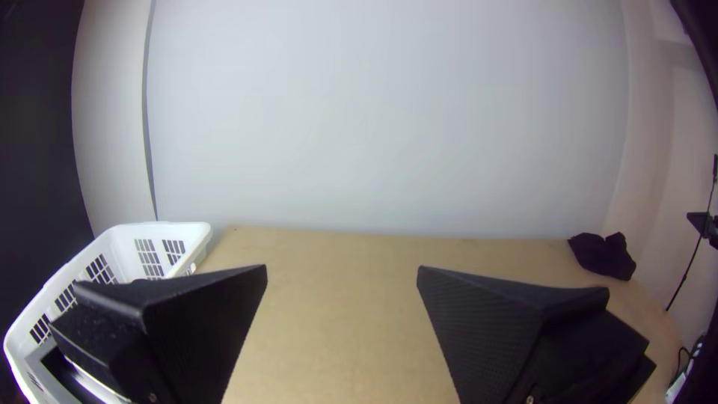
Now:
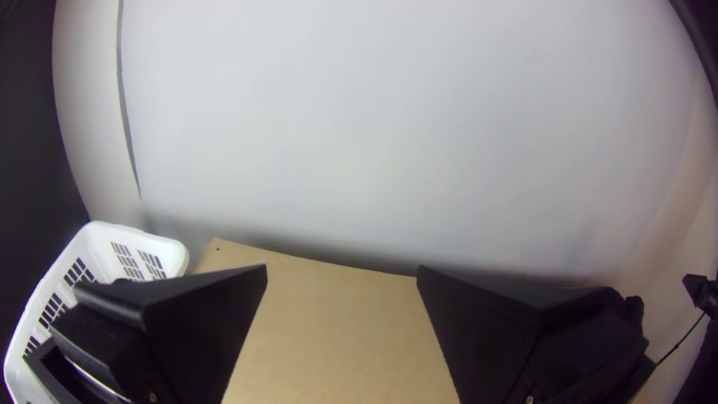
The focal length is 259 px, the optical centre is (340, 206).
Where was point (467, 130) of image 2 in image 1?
[414, 119]
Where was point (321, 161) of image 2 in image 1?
[312, 158]
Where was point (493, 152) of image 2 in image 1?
[438, 133]
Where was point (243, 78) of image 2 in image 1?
[252, 103]
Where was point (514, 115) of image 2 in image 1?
[447, 102]
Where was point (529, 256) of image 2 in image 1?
[498, 221]
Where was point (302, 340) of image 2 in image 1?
[310, 275]
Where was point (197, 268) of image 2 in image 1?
[219, 241]
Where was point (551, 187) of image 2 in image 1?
[496, 153]
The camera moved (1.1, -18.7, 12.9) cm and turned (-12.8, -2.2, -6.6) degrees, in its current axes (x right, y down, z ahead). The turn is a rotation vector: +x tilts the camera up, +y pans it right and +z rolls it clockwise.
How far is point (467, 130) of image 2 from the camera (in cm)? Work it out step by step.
Same point in image 1: (414, 119)
Lens distortion: too large to triangulate
Estimated depth ≈ 41.3 cm
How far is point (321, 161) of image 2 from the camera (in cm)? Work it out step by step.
Same point in image 1: (312, 158)
Lens distortion: small
With the camera's turn undone = (312, 158) rotated by (12.8, 2.2, 6.6) degrees = (330, 92)
Disparity in y = 92 − 161 = -69 px
Pixels from centre = 92 − 206 = -114 px
Depth = (focal length × move down − pixels from centre × move ahead) / disparity = (259 × (-18.7) − (-114) × 12.9) / (-69) = (-4843.3 − (-1470.6)) / (-69) = -3372.7 / (-69) = 48.9 cm
